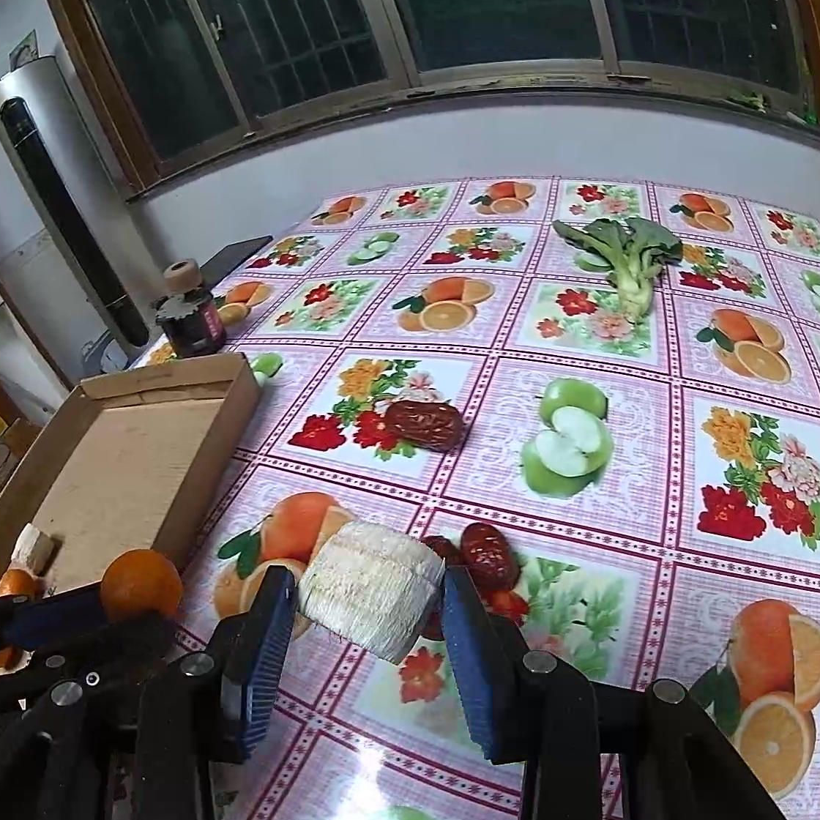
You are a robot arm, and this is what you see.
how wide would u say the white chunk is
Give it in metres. 0.033 metres, roughly.
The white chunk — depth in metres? Depth: 0.105 metres.
